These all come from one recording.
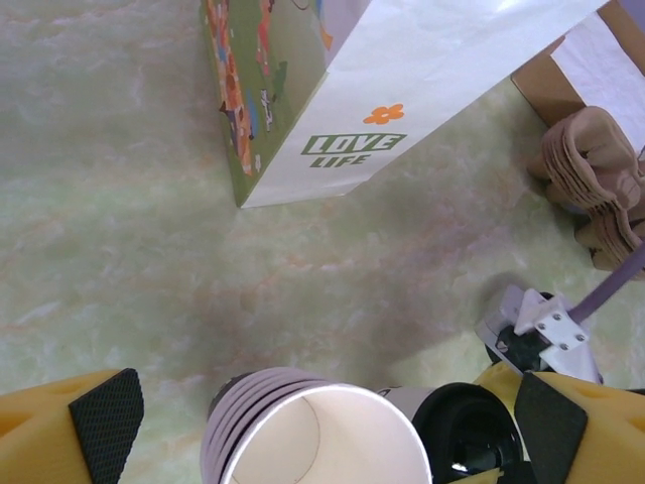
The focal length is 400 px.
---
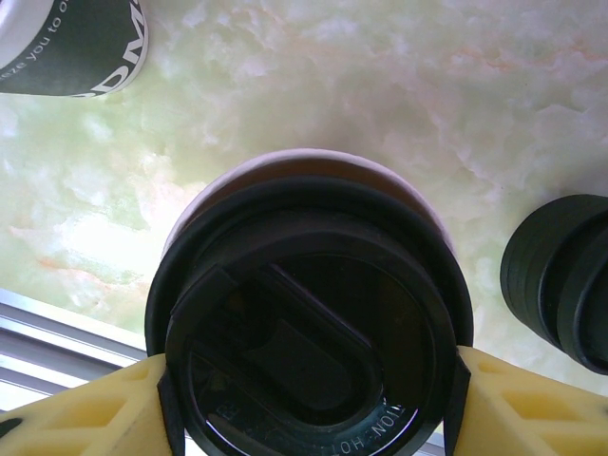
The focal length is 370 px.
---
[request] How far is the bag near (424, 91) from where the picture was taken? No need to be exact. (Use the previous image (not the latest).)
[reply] about 218 mm
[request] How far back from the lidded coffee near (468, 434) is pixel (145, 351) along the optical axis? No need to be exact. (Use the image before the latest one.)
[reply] about 53 mm
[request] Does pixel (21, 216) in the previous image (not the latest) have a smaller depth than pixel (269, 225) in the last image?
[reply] no
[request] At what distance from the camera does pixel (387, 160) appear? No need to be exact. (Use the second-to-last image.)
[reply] about 319 mm
